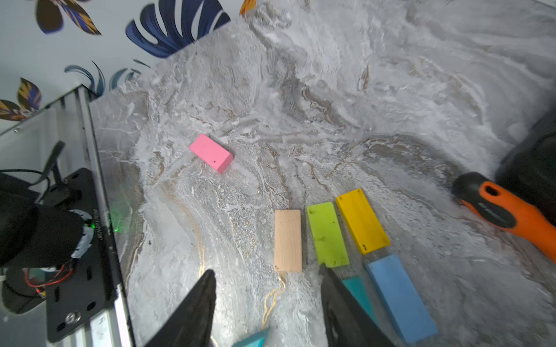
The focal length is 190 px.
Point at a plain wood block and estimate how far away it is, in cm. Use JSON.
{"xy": [287, 240], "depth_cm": 20.8}
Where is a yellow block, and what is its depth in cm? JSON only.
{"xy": [362, 221], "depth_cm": 20.5}
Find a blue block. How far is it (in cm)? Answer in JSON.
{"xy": [400, 297], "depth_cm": 17.6}
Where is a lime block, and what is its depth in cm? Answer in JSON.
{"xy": [327, 234], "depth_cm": 20.4}
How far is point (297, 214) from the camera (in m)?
0.216
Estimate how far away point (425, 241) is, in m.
0.200
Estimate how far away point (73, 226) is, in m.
0.228
